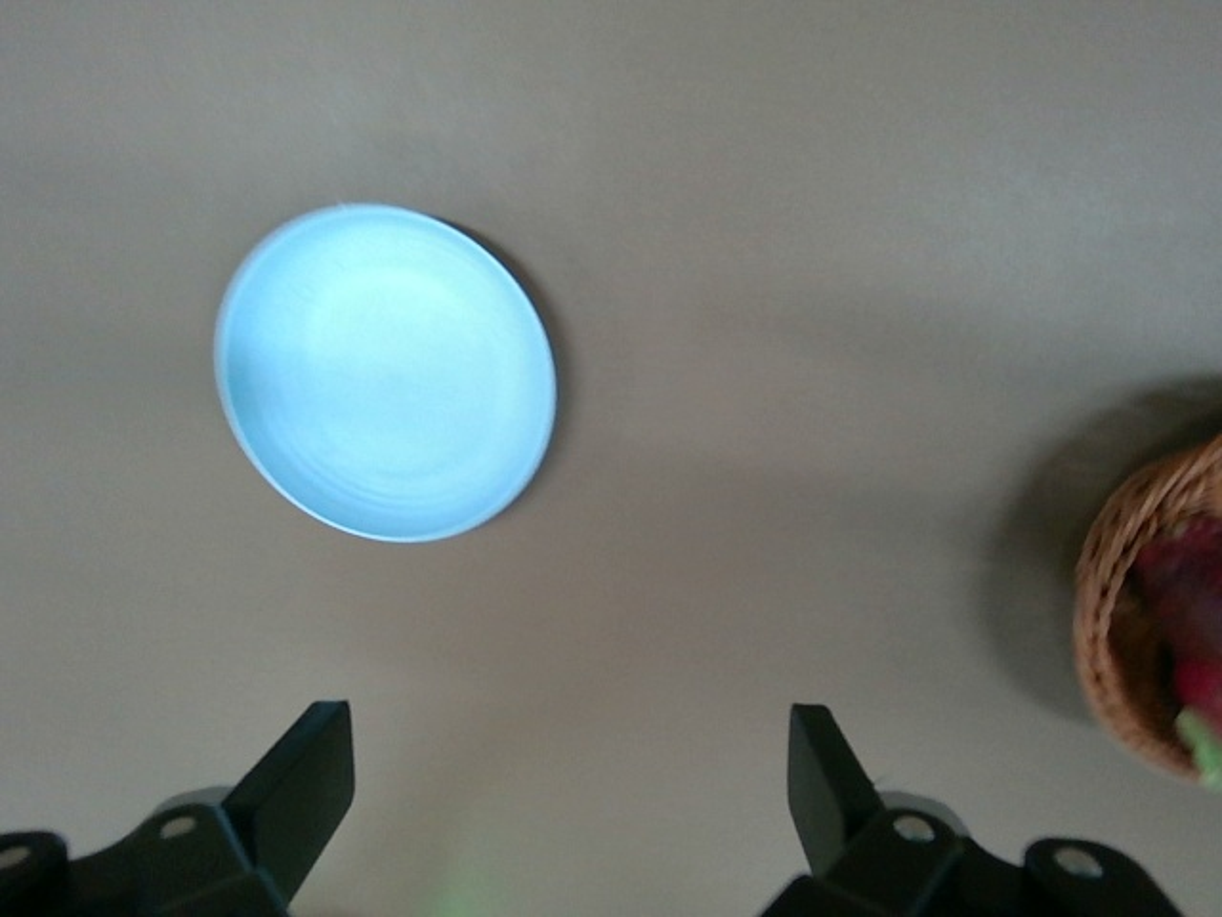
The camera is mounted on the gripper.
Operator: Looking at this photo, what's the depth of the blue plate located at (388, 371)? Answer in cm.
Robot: 44.9 cm
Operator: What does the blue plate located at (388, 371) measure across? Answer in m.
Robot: 0.201 m
